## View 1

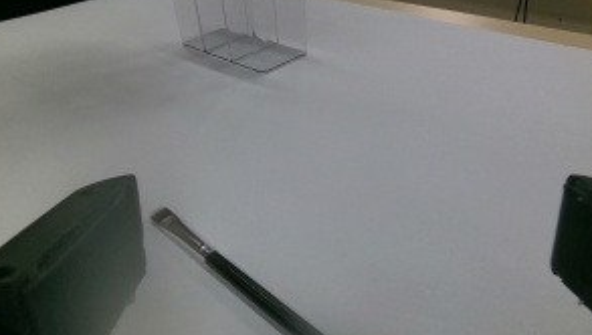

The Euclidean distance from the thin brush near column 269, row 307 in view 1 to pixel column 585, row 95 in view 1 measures 276 mm.
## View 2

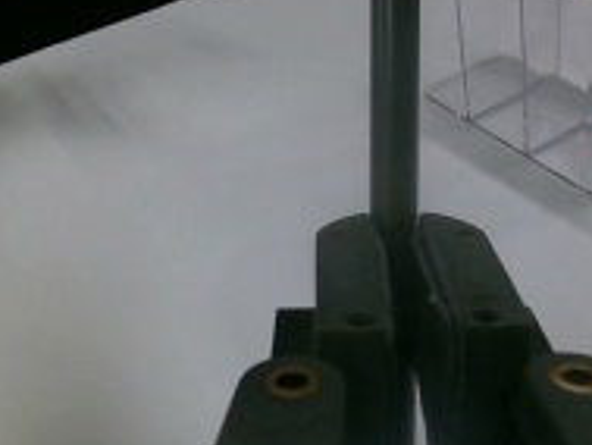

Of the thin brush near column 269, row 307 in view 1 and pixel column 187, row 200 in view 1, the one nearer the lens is the thin brush near column 269, row 307 in view 1.
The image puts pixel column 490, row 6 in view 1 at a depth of 1414 mm.
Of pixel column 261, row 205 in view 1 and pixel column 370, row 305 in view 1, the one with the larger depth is pixel column 261, row 205 in view 1.
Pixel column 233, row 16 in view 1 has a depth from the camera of 367 mm.
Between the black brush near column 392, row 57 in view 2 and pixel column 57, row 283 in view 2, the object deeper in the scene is pixel column 57, row 283 in view 2.
